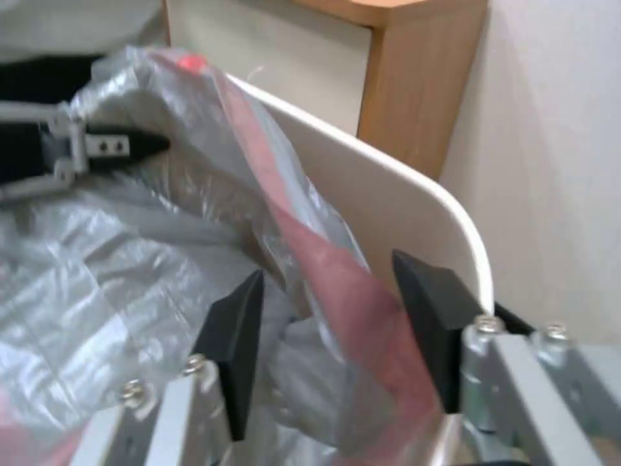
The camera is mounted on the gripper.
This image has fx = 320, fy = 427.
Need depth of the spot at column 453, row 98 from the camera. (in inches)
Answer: 19.4 inches
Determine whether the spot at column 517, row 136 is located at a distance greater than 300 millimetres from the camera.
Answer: yes
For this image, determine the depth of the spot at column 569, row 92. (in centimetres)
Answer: 44.9 centimetres
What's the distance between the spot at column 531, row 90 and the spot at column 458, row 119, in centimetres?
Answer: 11.2 centimetres
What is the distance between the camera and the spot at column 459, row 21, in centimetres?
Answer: 40.3 centimetres
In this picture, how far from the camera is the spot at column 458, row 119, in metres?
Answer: 0.561 metres
